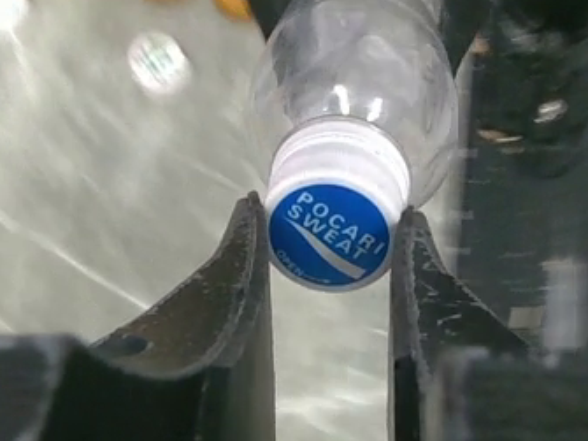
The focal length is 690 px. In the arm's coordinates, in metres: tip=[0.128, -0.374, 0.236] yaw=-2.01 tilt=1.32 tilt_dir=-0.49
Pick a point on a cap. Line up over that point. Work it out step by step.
Cap: at (336, 201)
Spot straight below the gripper: (347, 221)
Gap right in the picture ≈ -0.004 m
Gap up in the picture ≈ -0.001 m
Picture right, in the arm's axes = (cos(yaw), sin(yaw)) = (cos(-2.01), sin(-2.01)) = (-0.425, -0.905)
Picture up, in the arm's axes = (-sin(yaw), cos(yaw)) = (0.905, -0.425)
Move = gap right * picture right + gap up * picture up = -0.004 * (-0.425, -0.905) + (-0.001) * (0.905, -0.425) = (0.001, 0.004) m
Goal = tip + move = (0.128, -0.374) + (0.001, 0.004) = (0.129, -0.370) m
Length of the move = sqrt(0.001^2 + 0.004^2) = 0.004 m
Lined up to begin with (within 0.02 m)? 0.004 < 0.02, so yes
